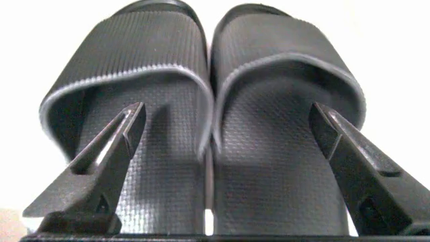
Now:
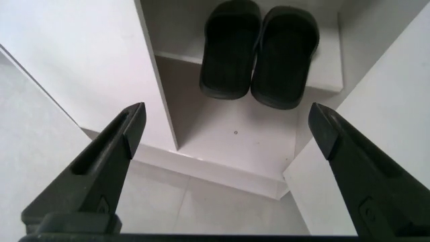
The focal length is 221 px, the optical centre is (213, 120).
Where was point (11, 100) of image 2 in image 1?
out of view
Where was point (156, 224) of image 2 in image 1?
out of view
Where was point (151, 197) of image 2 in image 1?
out of view
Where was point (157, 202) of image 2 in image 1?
out of view
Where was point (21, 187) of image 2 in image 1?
out of view
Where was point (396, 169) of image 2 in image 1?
on the gripper
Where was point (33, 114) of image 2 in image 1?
out of view
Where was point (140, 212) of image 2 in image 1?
out of view
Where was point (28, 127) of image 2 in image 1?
out of view
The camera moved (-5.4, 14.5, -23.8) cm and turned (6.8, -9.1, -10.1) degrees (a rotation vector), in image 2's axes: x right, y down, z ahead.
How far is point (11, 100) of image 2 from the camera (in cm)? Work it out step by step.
Match in image 1: out of view, so can't triangulate
Depth ≈ 75.4 cm
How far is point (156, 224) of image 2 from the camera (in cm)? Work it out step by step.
Match in image 1: out of view, so can't triangulate
Depth ≈ 53.6 cm
